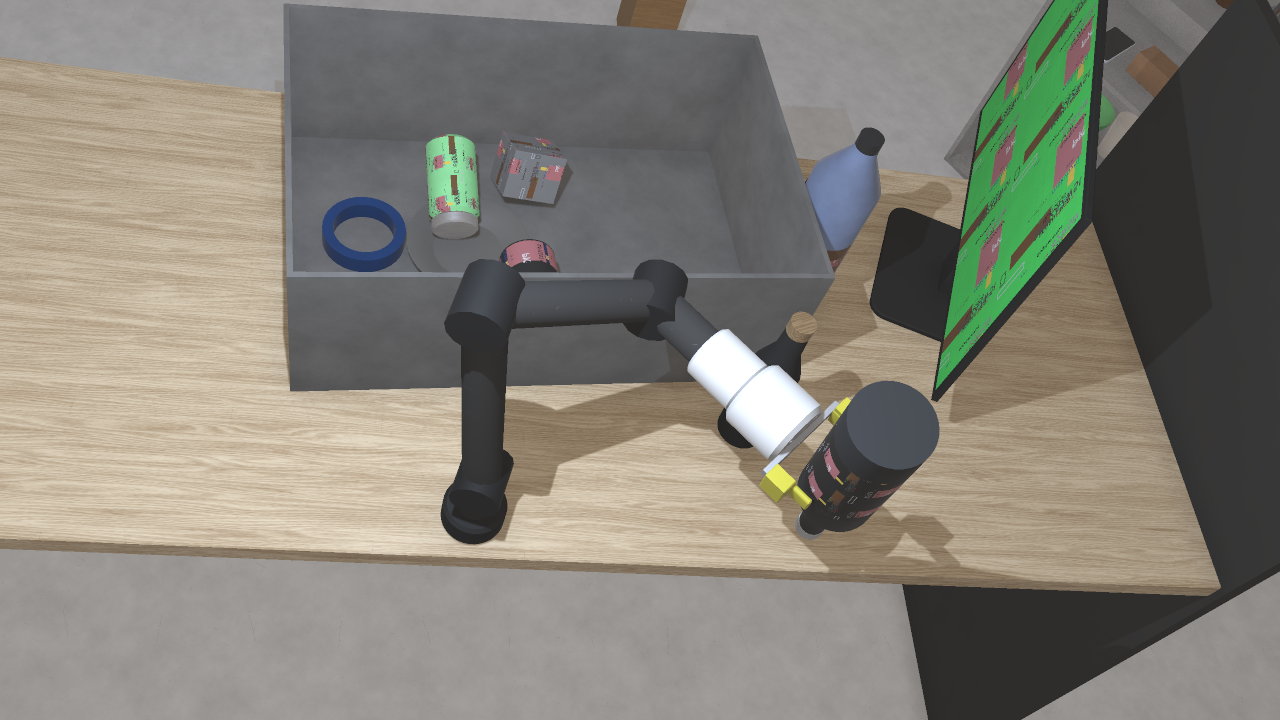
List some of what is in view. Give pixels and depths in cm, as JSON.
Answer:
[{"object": "bottle", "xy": [866, 457], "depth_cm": 90.2}, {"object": "monitor", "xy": [1005, 197], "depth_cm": 143.1}]

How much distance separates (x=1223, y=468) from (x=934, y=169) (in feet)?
5.58

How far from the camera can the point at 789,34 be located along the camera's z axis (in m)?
3.22

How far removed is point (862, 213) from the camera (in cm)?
136.6

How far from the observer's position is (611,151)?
5.369 ft

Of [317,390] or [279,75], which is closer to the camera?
[317,390]

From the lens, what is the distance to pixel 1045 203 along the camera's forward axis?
126.8 cm

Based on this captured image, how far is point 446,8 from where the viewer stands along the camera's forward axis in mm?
2953

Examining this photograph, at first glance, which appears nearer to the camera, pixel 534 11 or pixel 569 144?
pixel 569 144

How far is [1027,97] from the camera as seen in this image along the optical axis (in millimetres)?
1510

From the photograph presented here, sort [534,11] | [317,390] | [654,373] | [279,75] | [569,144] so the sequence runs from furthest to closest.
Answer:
1. [534,11]
2. [279,75]
3. [569,144]
4. [654,373]
5. [317,390]

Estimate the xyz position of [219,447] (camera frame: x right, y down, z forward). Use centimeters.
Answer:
(-46.2, 9.6, 125.5)

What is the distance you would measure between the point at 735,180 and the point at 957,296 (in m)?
0.34

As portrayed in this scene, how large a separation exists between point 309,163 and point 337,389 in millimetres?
348

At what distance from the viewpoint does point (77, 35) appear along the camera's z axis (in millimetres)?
2618

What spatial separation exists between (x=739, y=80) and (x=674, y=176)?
166 millimetres

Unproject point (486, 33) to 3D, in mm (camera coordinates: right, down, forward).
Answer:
(-191, -407, 1423)

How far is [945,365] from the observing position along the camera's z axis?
1.41m
